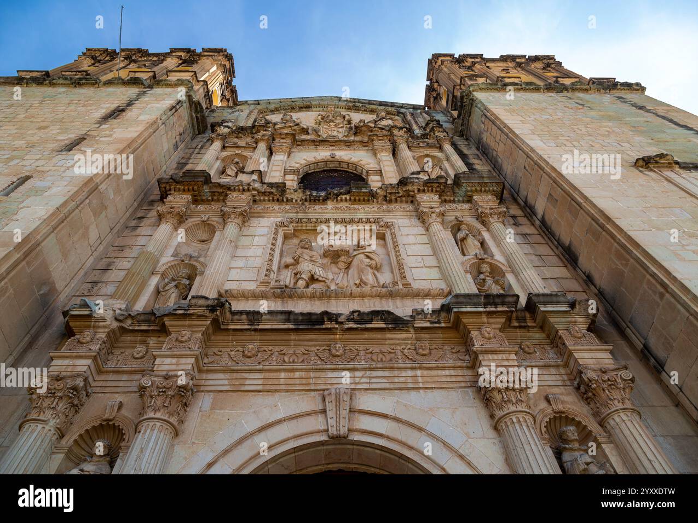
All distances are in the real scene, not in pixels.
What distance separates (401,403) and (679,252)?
5.77 meters

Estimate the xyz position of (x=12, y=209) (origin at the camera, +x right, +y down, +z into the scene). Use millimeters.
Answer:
(-6577, -1012, 9027)

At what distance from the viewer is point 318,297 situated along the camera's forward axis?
31.0 feet

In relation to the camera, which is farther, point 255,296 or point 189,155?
point 189,155

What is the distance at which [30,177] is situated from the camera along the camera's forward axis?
33.7 feet

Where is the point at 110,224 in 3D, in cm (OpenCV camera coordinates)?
(-581, -90, 1124)

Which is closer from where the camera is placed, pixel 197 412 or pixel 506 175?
pixel 197 412

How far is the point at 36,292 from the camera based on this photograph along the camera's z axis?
27.9ft

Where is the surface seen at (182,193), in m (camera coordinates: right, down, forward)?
(-4.54, -1.84, 12.61)

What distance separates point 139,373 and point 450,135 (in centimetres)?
1530

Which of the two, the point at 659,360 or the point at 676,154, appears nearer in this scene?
the point at 659,360

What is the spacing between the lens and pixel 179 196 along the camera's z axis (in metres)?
12.5

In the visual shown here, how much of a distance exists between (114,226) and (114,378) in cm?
511

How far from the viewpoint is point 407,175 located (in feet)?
50.0

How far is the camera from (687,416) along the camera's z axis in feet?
24.2

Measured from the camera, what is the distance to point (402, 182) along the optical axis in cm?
1324

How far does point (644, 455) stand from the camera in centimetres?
615

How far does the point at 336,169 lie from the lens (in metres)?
17.0

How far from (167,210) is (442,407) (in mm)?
8398

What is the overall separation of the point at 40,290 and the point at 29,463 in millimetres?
3705
